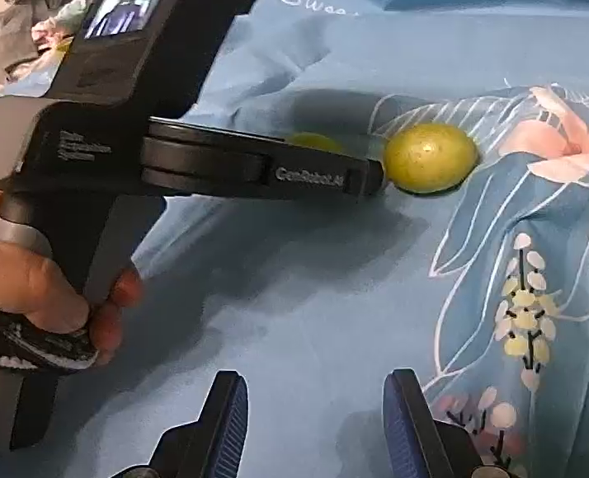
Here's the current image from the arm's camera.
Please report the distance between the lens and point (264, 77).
Roughly 346 mm from the viewpoint.

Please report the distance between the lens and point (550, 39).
Roughly 358 mm from the viewpoint.

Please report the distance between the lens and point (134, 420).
Roughly 188 mm from the viewpoint.

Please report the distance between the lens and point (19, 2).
Roughly 676 mm from the viewpoint.

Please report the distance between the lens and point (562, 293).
Roughly 154 mm from the viewpoint.

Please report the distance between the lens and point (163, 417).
Roughly 186 mm from the viewpoint.

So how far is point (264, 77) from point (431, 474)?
roughly 313 mm

